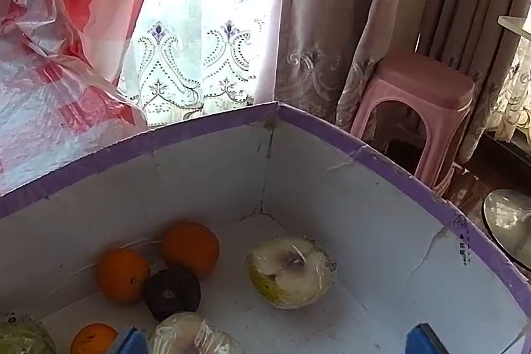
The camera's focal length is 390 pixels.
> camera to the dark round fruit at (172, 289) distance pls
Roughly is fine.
In camera coordinates, the dark round fruit at (172, 289) has a depth of 27 centimetres.
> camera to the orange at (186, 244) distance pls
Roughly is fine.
In camera coordinates, the orange at (186, 244) has a depth of 29 centimetres.
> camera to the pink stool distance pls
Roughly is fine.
In camera coordinates, the pink stool has a depth of 92 centimetres.
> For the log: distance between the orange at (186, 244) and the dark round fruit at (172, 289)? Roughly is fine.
The actual distance between the orange at (186, 244) and the dark round fruit at (172, 289) is close to 4 centimetres.
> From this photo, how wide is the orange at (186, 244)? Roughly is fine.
Side to side, the width of the orange at (186, 244) is about 5 centimetres.
